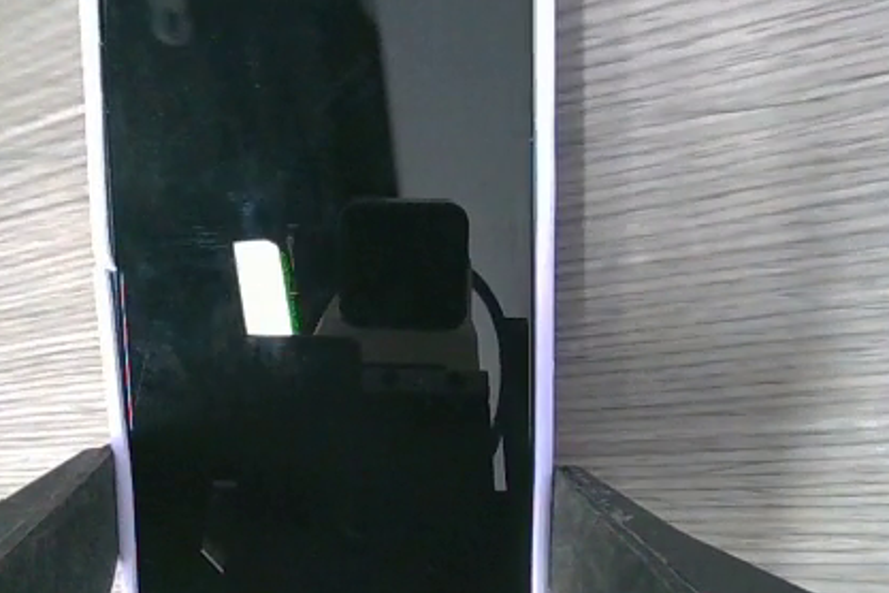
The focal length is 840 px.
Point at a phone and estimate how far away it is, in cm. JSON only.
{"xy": [325, 195], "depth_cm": 13.2}
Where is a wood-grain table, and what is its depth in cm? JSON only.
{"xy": [774, 131], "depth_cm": 13.4}
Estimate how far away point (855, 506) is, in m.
0.136
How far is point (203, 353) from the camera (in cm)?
13.7
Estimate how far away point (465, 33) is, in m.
0.129
